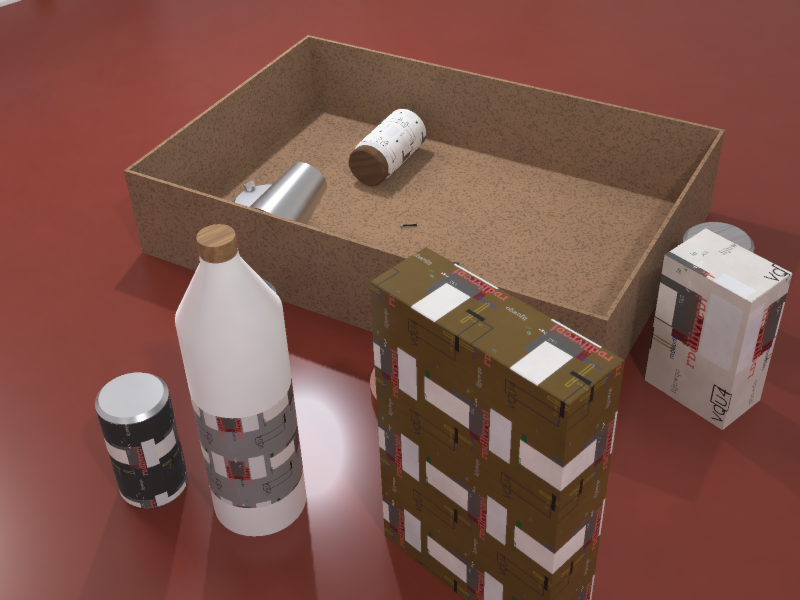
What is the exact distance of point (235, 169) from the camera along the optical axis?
57.68 inches

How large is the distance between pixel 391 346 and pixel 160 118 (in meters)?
0.91

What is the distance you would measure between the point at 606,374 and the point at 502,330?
8.0cm

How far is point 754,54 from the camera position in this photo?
5.604ft

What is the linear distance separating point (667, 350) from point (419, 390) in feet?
1.22

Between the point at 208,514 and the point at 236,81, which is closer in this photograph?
the point at 208,514

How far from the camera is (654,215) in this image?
4.490 feet

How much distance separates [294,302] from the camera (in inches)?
49.30

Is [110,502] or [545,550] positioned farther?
[110,502]

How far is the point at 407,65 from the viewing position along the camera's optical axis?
1474 millimetres

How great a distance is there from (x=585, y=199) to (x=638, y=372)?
0.33 metres

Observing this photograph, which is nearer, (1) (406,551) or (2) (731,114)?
(1) (406,551)

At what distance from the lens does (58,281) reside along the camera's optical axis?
1.30 m

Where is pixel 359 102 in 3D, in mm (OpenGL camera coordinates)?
(-58, 285, -1554)

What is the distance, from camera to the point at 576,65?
169.6 centimetres

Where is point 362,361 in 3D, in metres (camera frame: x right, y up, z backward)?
(-0.041, -0.067, -1.176)

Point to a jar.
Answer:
[387,147]

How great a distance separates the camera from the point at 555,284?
49.83 inches
